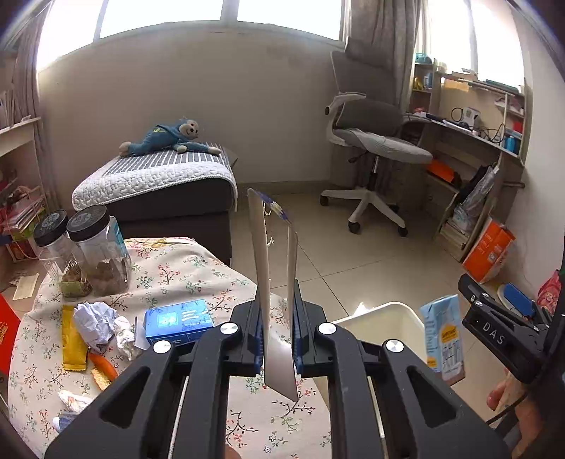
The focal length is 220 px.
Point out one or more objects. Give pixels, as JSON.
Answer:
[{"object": "flattened blue box", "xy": [274, 282]}]

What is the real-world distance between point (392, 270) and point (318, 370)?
3.067ft

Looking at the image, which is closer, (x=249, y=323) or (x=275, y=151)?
(x=249, y=323)

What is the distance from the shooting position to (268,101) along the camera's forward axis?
106.5 cm

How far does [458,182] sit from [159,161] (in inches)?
65.34

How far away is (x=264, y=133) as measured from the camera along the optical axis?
117.0cm

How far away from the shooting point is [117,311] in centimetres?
29.0

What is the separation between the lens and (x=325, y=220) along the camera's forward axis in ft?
3.818

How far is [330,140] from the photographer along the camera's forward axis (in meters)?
1.135

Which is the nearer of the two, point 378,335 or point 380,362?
point 380,362

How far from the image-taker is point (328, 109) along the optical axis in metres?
1.044

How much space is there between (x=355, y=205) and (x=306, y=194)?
1.094 ft

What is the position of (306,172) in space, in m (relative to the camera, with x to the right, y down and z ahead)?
(0.190, -0.406, 1.405)

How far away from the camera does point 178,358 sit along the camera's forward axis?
64 mm

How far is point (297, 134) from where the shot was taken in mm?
1235

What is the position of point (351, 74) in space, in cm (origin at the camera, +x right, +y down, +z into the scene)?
(42.3, -92.2, 95.8)

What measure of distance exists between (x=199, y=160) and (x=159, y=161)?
15.1 cm

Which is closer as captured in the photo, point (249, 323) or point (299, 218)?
point (249, 323)
